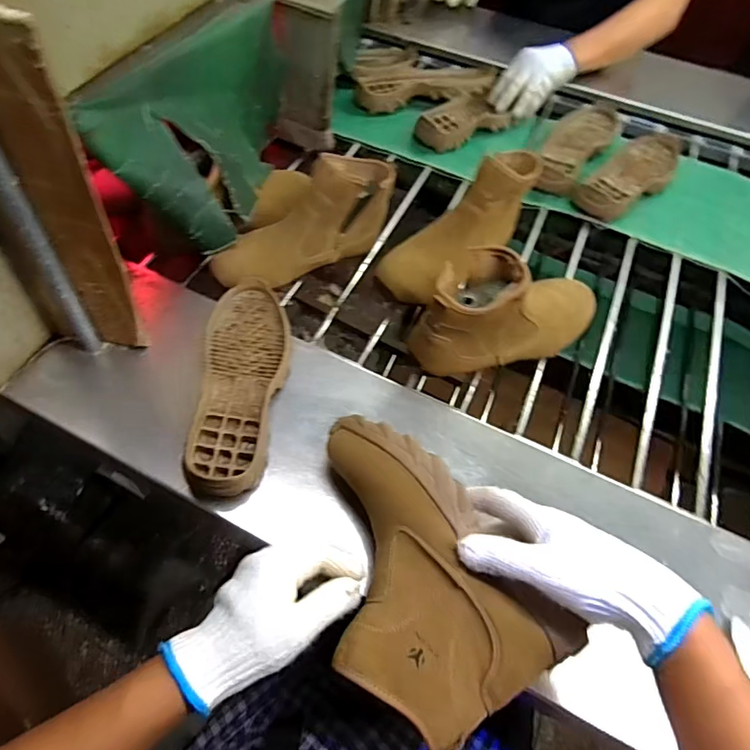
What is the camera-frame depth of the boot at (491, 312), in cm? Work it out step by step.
Edges: (419, 316), (594, 316)
True span across the line of sight ≈ 21.0 cm
Span in the image = 594 - 419 = 175 px
Focal length ≈ 490 px
Distance = focal length * true span / span in the image = 490 * 21.0 / 175 = 58.8 cm
